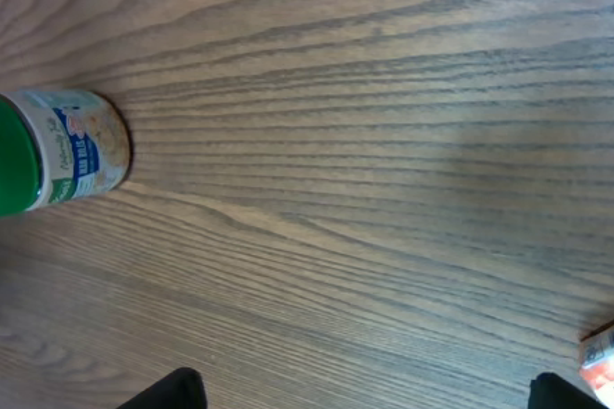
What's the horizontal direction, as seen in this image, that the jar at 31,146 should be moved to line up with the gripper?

Right

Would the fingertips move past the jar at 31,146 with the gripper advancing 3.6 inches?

No

